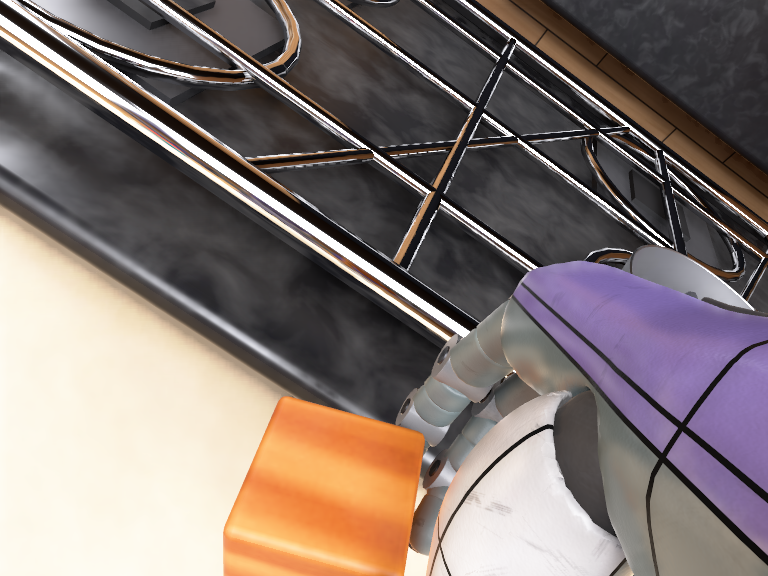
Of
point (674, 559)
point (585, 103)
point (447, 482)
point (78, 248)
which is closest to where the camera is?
point (674, 559)

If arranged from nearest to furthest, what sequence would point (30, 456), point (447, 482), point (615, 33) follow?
point (447, 482) < point (30, 456) < point (615, 33)

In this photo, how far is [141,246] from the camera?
33.1 cm

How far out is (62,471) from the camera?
0.857 ft

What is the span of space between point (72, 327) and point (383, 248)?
224 millimetres

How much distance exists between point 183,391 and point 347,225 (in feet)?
0.605

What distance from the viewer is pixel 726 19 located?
1.076 m

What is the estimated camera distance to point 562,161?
77.6cm

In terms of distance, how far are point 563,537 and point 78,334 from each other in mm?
293

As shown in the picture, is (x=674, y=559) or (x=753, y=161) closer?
(x=674, y=559)

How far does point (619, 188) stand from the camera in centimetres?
79.4

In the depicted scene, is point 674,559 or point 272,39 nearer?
point 674,559

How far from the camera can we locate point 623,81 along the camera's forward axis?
138.6 centimetres

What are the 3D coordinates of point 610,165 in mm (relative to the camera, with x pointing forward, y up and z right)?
(838, 179, 331)

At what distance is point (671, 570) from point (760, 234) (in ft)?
3.569

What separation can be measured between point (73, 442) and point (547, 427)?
0.844ft

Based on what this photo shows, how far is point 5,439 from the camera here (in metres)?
0.258

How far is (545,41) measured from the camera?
1387mm

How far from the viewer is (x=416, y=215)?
0.437 metres

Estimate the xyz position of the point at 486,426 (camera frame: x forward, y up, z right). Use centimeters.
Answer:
(17.7, -4.3, 3.2)

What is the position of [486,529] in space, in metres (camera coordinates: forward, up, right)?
(0.088, -0.037, 0.016)

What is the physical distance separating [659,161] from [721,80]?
0.396 meters

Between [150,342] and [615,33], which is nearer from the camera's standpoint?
[150,342]
